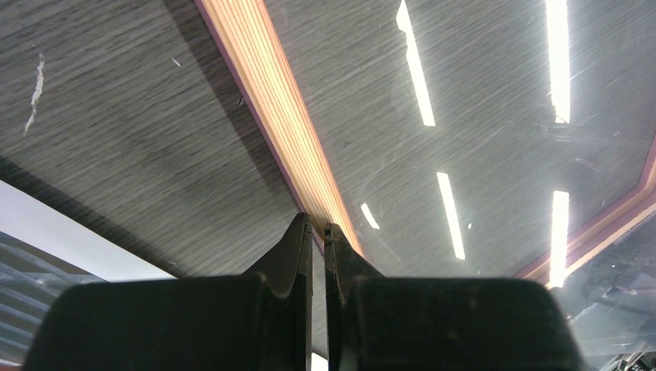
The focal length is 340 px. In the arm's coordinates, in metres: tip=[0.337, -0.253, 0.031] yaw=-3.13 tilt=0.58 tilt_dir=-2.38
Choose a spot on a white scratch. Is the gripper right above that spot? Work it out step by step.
White scratch: at (42, 59)
Going straight down, the gripper lands at: (311, 216)
Offset right in the picture ≈ -0.082 m
Offset up in the picture ≈ 0.073 m
Picture right, in the arm's axes = (cos(yaw), sin(yaw)) = (cos(-3.13), sin(-3.13)) = (-1.000, -0.012)
Picture up, in the arm's axes = (-sin(yaw), cos(yaw)) = (0.012, -1.000)
Move = offset right · picture right + offset up · picture up = -0.082 · (-1.000, -0.012) + 0.073 · (0.012, -1.000) = (0.083, -0.072) m
New position = tip + move = (0.337, -0.253) + (0.083, -0.072) = (0.420, -0.325) m
Distance to move = √(0.083² + (-0.072)²) = 0.110 m
Lined up (within 0.02 m)? 0.110 ≥ 0.02, so no
